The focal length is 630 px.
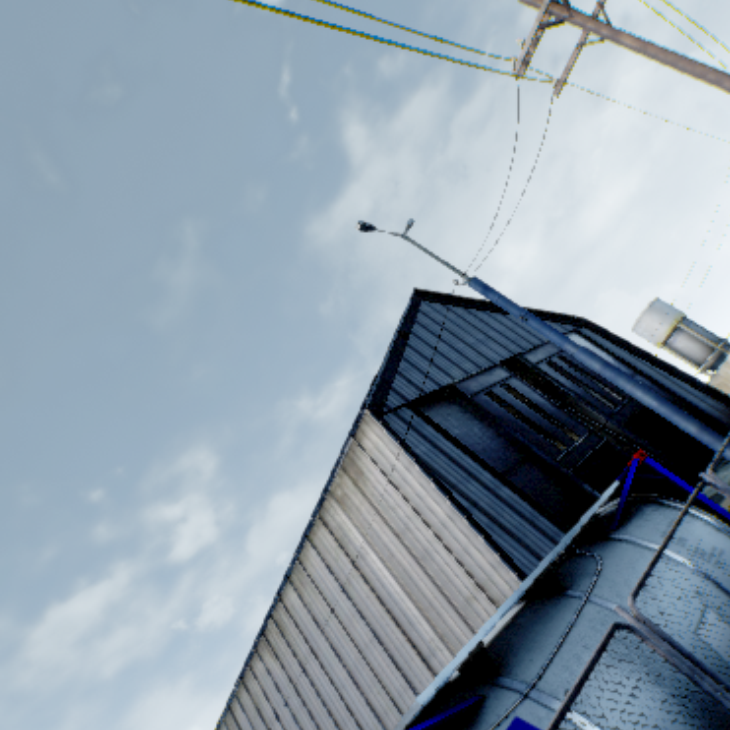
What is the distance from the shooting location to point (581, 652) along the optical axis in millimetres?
5580

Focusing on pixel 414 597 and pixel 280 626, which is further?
pixel 280 626

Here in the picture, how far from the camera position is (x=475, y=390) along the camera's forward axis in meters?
27.7

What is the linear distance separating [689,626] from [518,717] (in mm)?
2545

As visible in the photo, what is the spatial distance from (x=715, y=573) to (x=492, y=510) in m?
14.3

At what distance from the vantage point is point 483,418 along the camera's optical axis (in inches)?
1074

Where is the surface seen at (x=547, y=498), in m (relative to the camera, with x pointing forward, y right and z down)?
(23.94, 7.07, 5.28)

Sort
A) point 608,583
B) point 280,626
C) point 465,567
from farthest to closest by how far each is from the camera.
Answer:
point 280,626 → point 465,567 → point 608,583

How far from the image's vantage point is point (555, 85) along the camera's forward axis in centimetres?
1271

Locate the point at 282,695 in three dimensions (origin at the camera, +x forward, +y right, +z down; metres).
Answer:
(28.94, -3.97, 16.10)

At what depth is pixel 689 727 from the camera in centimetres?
517

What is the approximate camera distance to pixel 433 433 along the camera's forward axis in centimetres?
2390

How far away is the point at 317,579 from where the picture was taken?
2614cm

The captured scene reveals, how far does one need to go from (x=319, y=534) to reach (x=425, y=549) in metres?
6.14

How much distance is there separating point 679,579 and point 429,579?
15.2m

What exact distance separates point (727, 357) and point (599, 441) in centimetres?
3541

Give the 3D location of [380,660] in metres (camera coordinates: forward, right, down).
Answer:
(23.37, 0.64, 11.53)

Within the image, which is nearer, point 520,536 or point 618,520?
point 618,520

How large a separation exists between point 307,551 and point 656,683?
22.4 metres

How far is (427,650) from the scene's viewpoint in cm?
2141

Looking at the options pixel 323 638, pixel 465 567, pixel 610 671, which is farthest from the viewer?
pixel 323 638

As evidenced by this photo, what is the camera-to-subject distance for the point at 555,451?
25.8 m

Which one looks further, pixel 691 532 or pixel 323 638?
pixel 323 638
